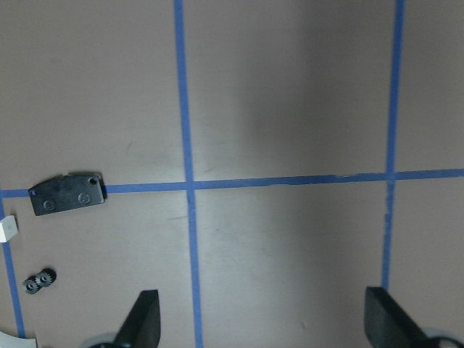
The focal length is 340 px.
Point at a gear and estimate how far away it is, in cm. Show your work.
Pixel: (39, 281)
Opposite edges: (25, 289), (54, 272)
Size in the image = sqrt((54 - 25)**2 + (289 - 272)**2) = 34 px
Actual size ~ 4.0 cm
Distance from the camera = focal length * actual size / size in the image = 340 * 4.0 / 34 = 40.0 cm
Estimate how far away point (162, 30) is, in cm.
35.7
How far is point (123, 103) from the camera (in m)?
0.374
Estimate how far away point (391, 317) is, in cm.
12.0
